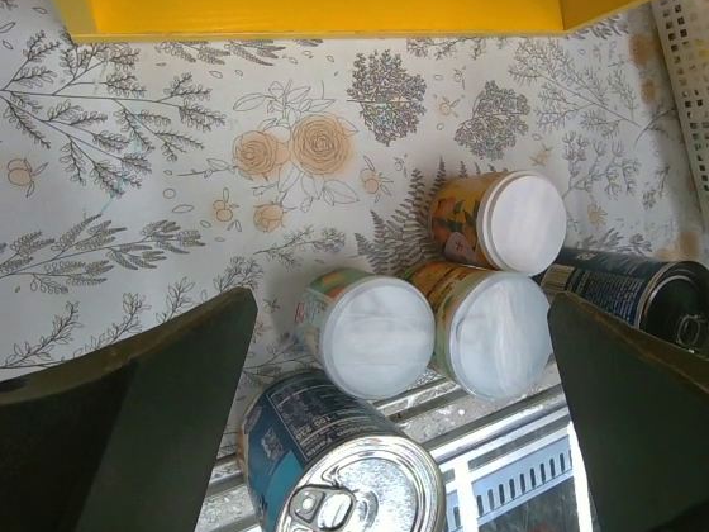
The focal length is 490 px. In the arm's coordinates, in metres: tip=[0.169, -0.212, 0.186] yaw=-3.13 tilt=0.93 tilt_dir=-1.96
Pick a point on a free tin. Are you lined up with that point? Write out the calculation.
Free tin: at (355, 485)
Where the gripper would land if lowered vertically: (267, 256)
Error right in the image ~ 0.016 m
Error up in the image ~ -0.097 m
Image right, in the arm's axes = (cos(yaw), sin(yaw)) = (cos(-3.13), sin(-3.13)) = (-1.000, -0.012)
Image up, in the arm's axes = (-sin(yaw), cos(yaw)) = (0.012, -1.000)
Move = error right * image right + error up * image up = 0.016 * (-1.000, -0.012) + (-0.097) * (0.012, -1.000) = (-0.017, 0.097) m
Goal = tip + move = (0.169, -0.212) + (-0.017, 0.097) = (0.152, -0.115) m
Length of the move = sqrt((-0.017)**2 + 0.097**2) = 0.098 m
Lined up (within 0.02 m)? 0.098 >= 0.02, so no
